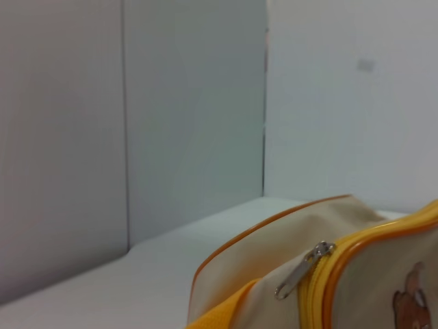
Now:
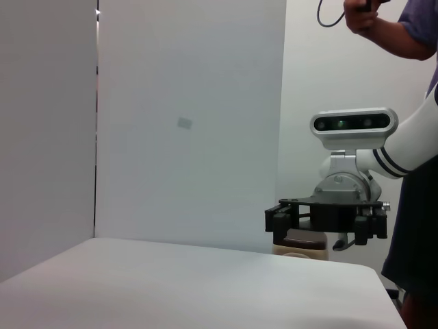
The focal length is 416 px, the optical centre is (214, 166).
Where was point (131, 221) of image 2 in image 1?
[301, 180]
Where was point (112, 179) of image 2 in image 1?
[281, 136]
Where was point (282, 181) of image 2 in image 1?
out of view
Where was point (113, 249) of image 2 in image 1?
[283, 207]
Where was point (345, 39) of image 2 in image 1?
out of view
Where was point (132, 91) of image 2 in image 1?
[302, 36]
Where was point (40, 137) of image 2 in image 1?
[210, 87]
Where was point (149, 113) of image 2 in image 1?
[322, 59]
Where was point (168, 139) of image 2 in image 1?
[344, 87]
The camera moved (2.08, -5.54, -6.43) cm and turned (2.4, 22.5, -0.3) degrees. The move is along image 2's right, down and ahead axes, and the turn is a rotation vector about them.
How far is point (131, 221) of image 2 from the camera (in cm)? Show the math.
Match in image 1: (301, 180)
Lens distortion: small
With the camera's turn undone = (301, 180) rotated by (-2.4, -22.5, 0.3) degrees = (135, 198)
Shift in y = 198 − 221 = -23 px
Pixels from centre = 198 − 166 = 32 px
Depth = (focal length × move down − pixels from centre × move ahead) / shift = (416 × (-5.54) − 32 × (-6.43)) / (-23) = (-2304.64 − (-205.76)) / (-23) = -2098.88 / (-23) = 91.3 cm
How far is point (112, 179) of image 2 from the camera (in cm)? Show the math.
Match in image 1: (281, 136)
Lens distortion: small
With the camera's turn undone = (281, 136) rotated by (-2.4, -22.5, 0.3) degrees = (115, 153)
Shift in y = 153 − 179 = -26 px
Pixels from centre = 153 − 166 = -13 px
Depth = (focal length × move down − pixels from centre × move ahead) / shift = (416 × (-5.54) − (-13) × (-6.43)) / (-26) = (-2304.64 − 83.59) / (-26) = -2388.23 / (-26) = 91.9 cm
